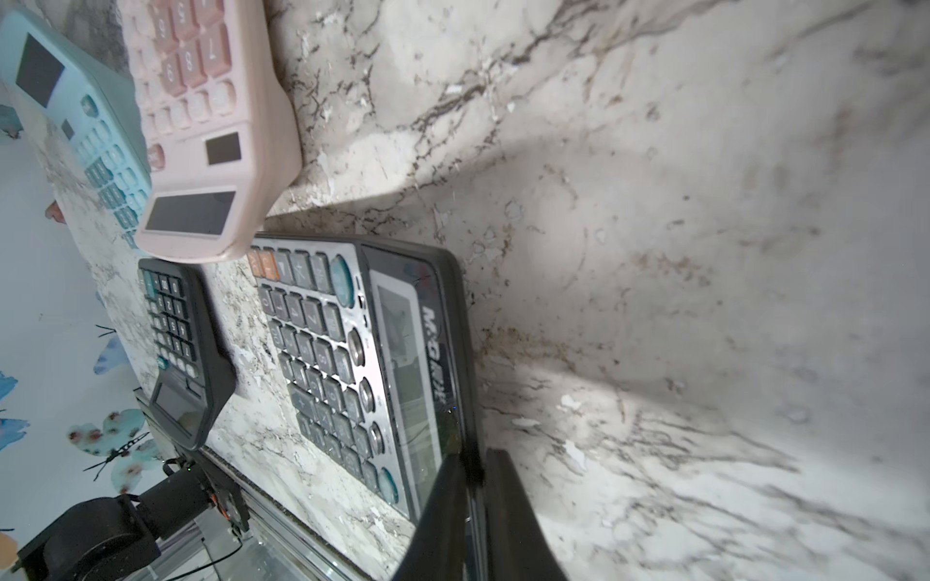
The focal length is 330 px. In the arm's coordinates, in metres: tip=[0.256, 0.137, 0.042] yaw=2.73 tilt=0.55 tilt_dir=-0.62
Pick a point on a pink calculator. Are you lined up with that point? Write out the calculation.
Pink calculator: pixel (214, 103)
Going straight down, the gripper lands at: (522, 394)
Offset right in the picture ≈ -0.130 m
Offset up in the picture ≈ 0.099 m
Picture right, in the arm's axes = (cos(yaw), sin(yaw)) = (cos(2.73), sin(2.73)) = (-0.916, 0.400)
Picture up, in the arm's axes = (-sin(yaw), cos(yaw)) = (-0.400, -0.916)
Move = offset right * picture right + offset up * picture up = -0.130 * (-0.916, 0.400) + 0.099 * (-0.400, -0.916) = (0.079, -0.143) m
Goal = tip + move = (0.256, 0.137) + (0.079, -0.143) = (0.335, -0.006) m
Length of the move = sqrt(0.079^2 + (-0.143)^2) = 0.163 m
Lined up (within 0.02 m)? 0.163 >= 0.02, so no
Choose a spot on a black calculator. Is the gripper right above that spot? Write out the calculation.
Black calculator: pixel (195, 386)
Going straight down, the gripper lands at: (522, 394)
Offset right in the picture ≈ -0.283 m
Offset up in the picture ≈ -0.091 m, ignoring height (the point only appears above the landing spot because of the viewpoint)
Picture right, in the arm's axes = (cos(yaw), sin(yaw)) = (cos(2.73), sin(2.73)) = (-0.916, 0.400)
Picture up, in the arm's axes = (-sin(yaw), cos(yaw)) = (-0.400, -0.916)
Move = offset right * picture right + offset up * picture up = -0.283 * (-0.916, 0.400) + (-0.091) * (-0.400, -0.916) = (0.296, -0.030) m
Goal = tip + move = (0.256, 0.137) + (0.296, -0.030) = (0.552, 0.107) m
Length of the move = sqrt(0.296^2 + (-0.030)^2) = 0.298 m
Lined up (within 0.02 m)? 0.298 >= 0.02, so no
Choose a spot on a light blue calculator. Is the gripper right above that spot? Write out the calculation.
Light blue calculator: pixel (85, 98)
Going straight down, the gripper lands at: (522, 394)
Offset right in the picture ≈ -0.290 m
Offset up in the picture ≈ 0.112 m
Picture right, in the arm's axes = (cos(yaw), sin(yaw)) = (cos(2.73), sin(2.73)) = (-0.916, 0.400)
Picture up, in the arm's axes = (-sin(yaw), cos(yaw)) = (-0.400, -0.916)
Move = offset right * picture right + offset up * picture up = -0.290 * (-0.916, 0.400) + 0.112 * (-0.400, -0.916) = (0.221, -0.219) m
Goal = tip + move = (0.256, 0.137) + (0.221, -0.219) = (0.477, -0.082) m
Length of the move = sqrt(0.221^2 + (-0.219)^2) = 0.311 m
Lined up (within 0.02 m)? 0.311 >= 0.02, so no
